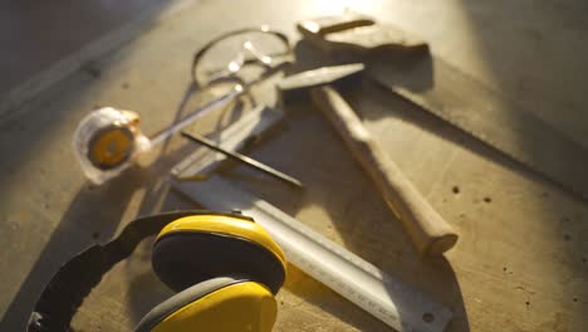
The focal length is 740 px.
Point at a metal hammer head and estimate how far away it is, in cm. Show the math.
Location: (318, 79)
Opposite edges: (278, 92), (363, 68)
Apparent span = √((363 - 278)² + (92 - 68)²) = 88 px
Physical span ≈ 10.1 cm
Depth = focal length × physical span / apparent span = 740 × 10.1 / 88 = 84.9 cm
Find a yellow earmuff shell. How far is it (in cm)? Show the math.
Location: (216, 252)
Opposite edges: (153, 248), (284, 255)
Apparent span = √((284 - 153)² + (255 - 248)²) = 131 px
Physical span ≈ 10.7 cm
Depth = focal length × physical span / apparent span = 740 × 10.7 / 131 = 60.4 cm
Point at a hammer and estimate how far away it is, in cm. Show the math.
Location: (371, 155)
Opposite edges: (305, 72), (444, 250)
Apparent span = √((444 - 305)² + (250 - 72)²) = 226 px
Physical span ≈ 23.1 cm
Depth = focal length × physical span / apparent span = 740 × 23.1 / 226 = 75.6 cm
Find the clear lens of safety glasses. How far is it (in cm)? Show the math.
Location: (240, 57)
Opposite edges: (192, 71), (288, 43)
Apparent span = √((288 - 192)² + (71 - 43)²) = 100 px
Physical span ≈ 12.5 cm
Depth = focal length × physical span / apparent span = 740 × 12.5 / 100 = 92.5 cm
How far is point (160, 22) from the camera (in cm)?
100.5
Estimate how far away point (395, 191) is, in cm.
73.3
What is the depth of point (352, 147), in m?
0.790
